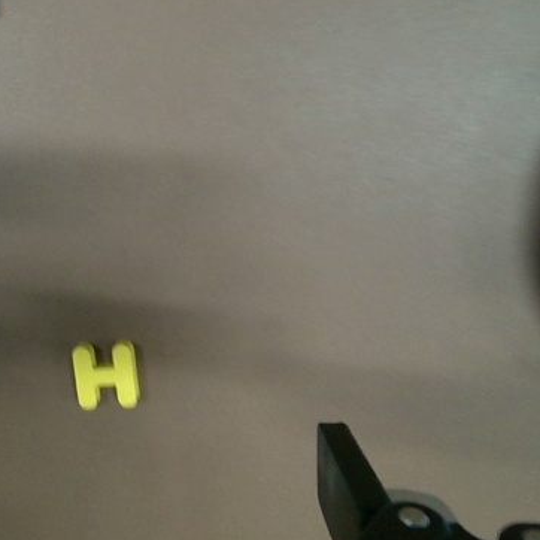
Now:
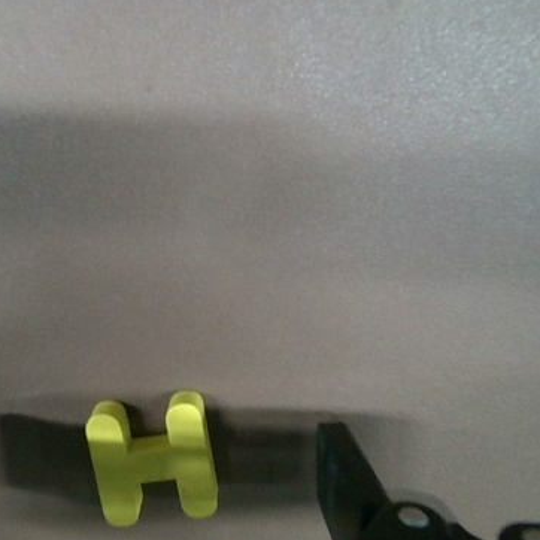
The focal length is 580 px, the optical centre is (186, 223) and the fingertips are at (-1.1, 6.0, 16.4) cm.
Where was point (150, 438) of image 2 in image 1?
[106, 364]
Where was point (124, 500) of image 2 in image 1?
[90, 392]
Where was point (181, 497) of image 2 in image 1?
[118, 396]
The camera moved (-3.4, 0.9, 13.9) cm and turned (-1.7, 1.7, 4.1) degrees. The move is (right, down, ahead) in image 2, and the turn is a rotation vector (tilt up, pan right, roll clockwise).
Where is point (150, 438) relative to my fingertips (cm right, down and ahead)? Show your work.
Match in image 1: (106, 364)
Lens distortion: small
Corrected for the turn = (106, 364) rotated by (1.7, -1.7, -4.1) degrees = (99, 352)
Parallax in y = 352 - 438 = -86 px
Pixels from centre = 352 - 223 = 129 px
Depth = (focal length * move down - pixels from centre * move ahead) / parallax = (580 * 0.9 - 129 * 13.9) / (-86) = (522 - 1793.1) / (-86) = -1271.1 / (-86) = 14.8 cm
Right of the camera = (x - centre x) * depth / focal length = (150 - 186) * 14.8 / 580 = -0.9 cm
Down from the camera = (y - centre y) * depth / focal length = (438 - 223) * 14.8 / 580 = 5.5 cm
Offset = (right, down, depth) - fingertips = (-0.9, 5.5, 14.8) - (-1.1, 6.0, 16.4) = (0.2, -0.5, -1.6) cm
Between the fingers? yes
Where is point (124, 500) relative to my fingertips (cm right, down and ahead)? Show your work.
Match in image 1: (90, 392)
Lens distortion: small
Corrected for the turn = (90, 392) rotated by (1.7, -1.7, -4.1) degrees = (85, 381)
Parallax in y = 381 - 500 = -119 px
Pixels from centre = 381 - 223 = 158 px
Depth = (focal length * move down - pixels from centre * move ahead) / parallax = (580 * 0.9 - 158 * 13.9) / (-119) = (522 - 2196.2) / (-119) = -1674.2 / (-119) = 14.1 cm
Right of the camera = (x - centre x) * depth / focal length = (124 - 186) * 14.1 / 580 = -1.5 cm
Down from the camera = (y - centre y) * depth / focal length = (500 - 223) * 14.1 / 580 = 6.7 cm
Offset = (right, down, depth) - fingertips = (-1.5, 6.7, 14.1) - (-1.1, 6.0, 16.4) = (-0.4, 0.7, -2.3) cm
Between the fingers? yes
